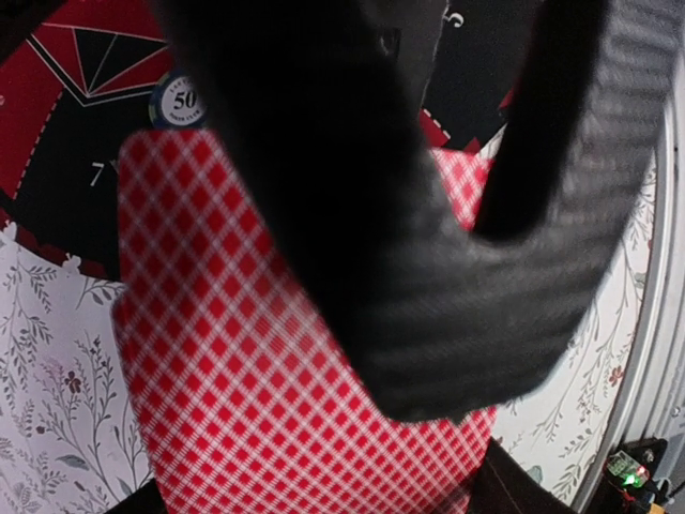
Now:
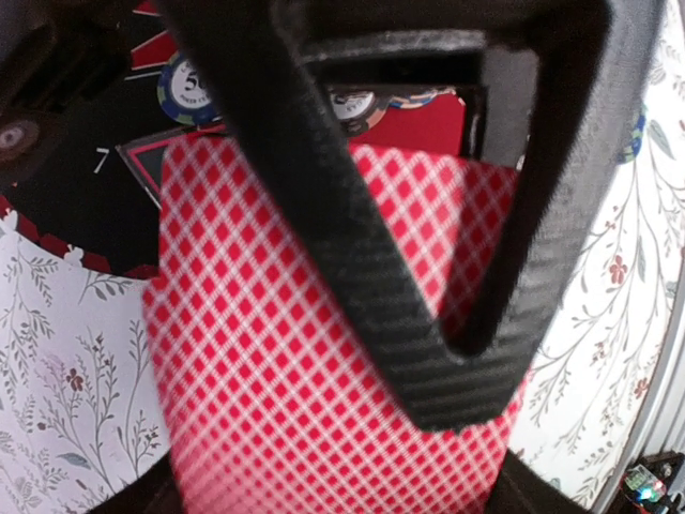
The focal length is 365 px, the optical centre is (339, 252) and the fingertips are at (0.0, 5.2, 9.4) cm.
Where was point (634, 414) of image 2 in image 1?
[611, 402]
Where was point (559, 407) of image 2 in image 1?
[534, 396]
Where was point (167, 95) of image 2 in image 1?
[158, 114]
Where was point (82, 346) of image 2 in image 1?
[80, 349]
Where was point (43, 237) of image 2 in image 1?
[42, 246]
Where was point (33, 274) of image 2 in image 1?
[32, 282]
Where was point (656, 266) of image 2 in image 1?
[623, 258]
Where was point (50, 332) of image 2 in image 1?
[49, 337]
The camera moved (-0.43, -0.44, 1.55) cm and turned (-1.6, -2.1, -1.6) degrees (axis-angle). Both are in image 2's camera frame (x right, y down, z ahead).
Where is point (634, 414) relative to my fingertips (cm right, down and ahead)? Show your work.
Match in image 1: (611, 402)
Lens distortion: too large to triangulate
Depth ≈ 17.9 cm
Right of the camera ≈ 20.5 cm
Down from the camera ≈ 11.3 cm
From the fingertips = (right, down, depth) - fingertips = (20.5, 11.3, 17.9) - (0.0, 5.2, 9.4) = (20.5, 6.1, 8.5) cm
Between the fingers? no
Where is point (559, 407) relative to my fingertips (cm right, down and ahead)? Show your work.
Match in image 1: (534, 396)
Lens distortion: too large to triangulate
Depth ≈ 17.6 cm
Right of the camera ≈ 13.0 cm
Down from the camera ≈ 9.2 cm
From the fingertips = (right, down, depth) - fingertips = (13.0, 9.2, 17.6) - (0.0, 5.2, 9.4) = (13.0, 4.0, 8.2) cm
Between the fingers? no
